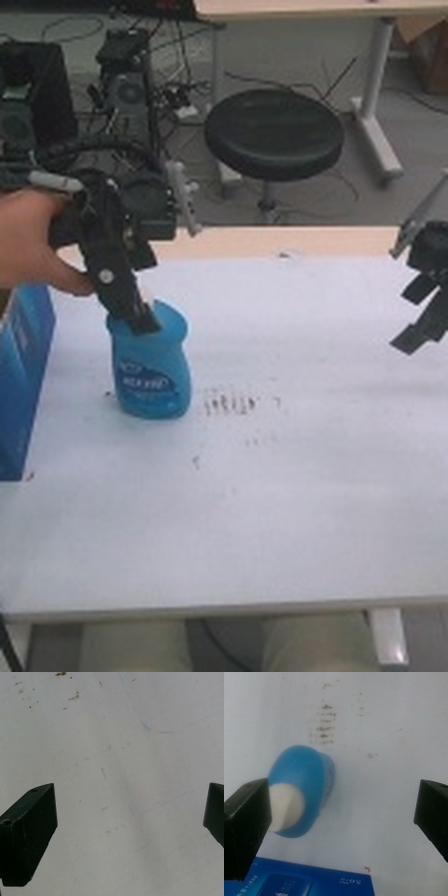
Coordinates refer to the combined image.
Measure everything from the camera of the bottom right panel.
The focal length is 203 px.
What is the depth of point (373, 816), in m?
0.328
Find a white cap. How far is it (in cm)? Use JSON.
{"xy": [286, 806], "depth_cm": 14.1}
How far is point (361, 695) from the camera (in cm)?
31.4
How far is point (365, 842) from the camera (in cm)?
33.3
